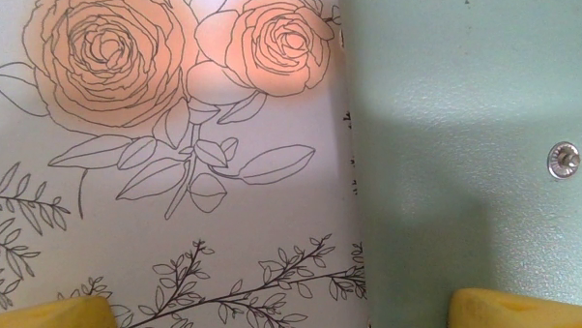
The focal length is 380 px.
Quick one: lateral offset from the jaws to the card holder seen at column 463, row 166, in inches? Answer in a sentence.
Measured left/right from the fingertips, the card holder seen at column 463, row 166 sits 1.6 inches right.
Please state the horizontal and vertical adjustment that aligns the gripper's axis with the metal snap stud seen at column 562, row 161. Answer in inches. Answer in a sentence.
In the gripper frame, pointing the fingers straight at the metal snap stud seen at column 562, row 161 calls for a shift of 2.5 inches right and 1.4 inches up.
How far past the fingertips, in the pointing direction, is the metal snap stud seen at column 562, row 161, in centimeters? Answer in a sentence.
The approach-axis offset between the TCP and the metal snap stud seen at column 562, row 161 is 1.1 centimeters.
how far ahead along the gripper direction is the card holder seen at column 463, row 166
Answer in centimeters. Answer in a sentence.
In the pointing direction, the distance still to close between the jaws and the card holder seen at column 463, row 166 is 0.8 centimeters.
